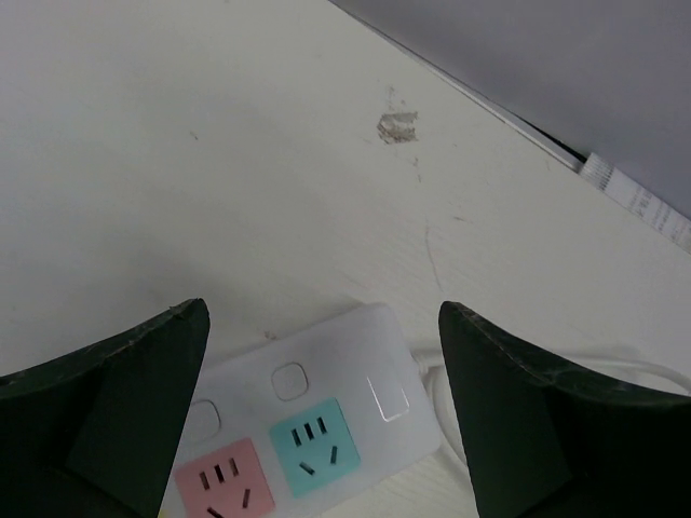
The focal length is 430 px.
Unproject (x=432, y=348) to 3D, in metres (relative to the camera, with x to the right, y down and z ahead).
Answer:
(0.055, 0.049, 0.246)

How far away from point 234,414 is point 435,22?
0.888 feet

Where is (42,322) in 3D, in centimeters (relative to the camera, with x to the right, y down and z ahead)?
(-14.0, 2.8, 20.0)

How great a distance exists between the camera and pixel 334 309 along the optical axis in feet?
0.77

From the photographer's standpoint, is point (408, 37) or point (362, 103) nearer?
point (362, 103)

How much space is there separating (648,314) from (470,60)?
8.49 inches

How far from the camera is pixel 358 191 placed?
0.25 m

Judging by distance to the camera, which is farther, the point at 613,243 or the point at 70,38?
the point at 613,243

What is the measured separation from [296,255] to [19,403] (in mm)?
176

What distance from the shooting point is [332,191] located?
0.25 m

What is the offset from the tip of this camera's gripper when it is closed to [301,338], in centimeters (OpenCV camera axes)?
(-1.2, 2.0, 5.5)

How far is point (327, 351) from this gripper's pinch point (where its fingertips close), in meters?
0.06

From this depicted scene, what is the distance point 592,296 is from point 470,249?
9.4 cm

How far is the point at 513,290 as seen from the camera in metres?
0.27

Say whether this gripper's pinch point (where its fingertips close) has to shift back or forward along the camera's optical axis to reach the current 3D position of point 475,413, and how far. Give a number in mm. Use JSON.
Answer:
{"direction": "back", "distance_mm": 38}

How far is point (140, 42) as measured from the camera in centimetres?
23.7

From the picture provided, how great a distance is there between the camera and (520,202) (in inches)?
11.07

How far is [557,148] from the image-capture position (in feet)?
1.02

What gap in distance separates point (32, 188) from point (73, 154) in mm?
26

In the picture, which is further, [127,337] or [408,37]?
[408,37]

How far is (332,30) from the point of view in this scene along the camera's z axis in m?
0.27

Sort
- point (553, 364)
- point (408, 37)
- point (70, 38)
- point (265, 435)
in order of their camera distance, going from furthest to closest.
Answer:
point (408, 37), point (70, 38), point (265, 435), point (553, 364)

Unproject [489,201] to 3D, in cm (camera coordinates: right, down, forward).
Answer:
(9.9, -4.0, 27.5)

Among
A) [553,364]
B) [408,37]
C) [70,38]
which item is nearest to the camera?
[553,364]

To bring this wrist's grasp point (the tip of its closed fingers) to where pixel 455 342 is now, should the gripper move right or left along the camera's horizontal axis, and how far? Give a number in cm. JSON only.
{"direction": "right", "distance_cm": 4.1}

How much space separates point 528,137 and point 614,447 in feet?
0.96

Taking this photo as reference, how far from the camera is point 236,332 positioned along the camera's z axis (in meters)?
0.22
